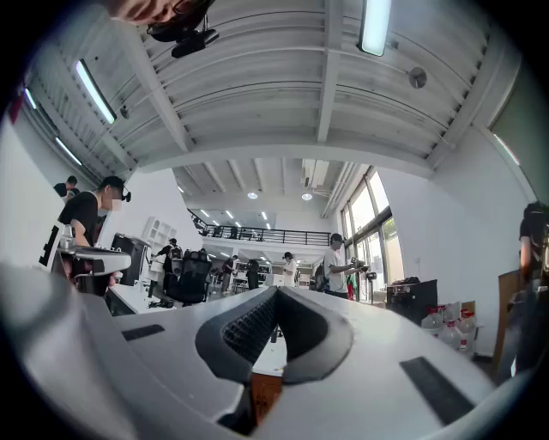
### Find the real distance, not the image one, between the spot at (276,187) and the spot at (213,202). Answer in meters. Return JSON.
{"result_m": 4.429}

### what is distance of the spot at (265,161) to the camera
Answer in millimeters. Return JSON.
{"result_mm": 6353}

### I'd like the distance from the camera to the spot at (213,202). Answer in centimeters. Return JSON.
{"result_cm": 830.5}

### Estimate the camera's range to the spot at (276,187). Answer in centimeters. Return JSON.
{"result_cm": 799.9}

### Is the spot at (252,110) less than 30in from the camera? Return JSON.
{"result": false}

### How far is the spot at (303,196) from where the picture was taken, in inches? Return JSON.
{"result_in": 262.2}

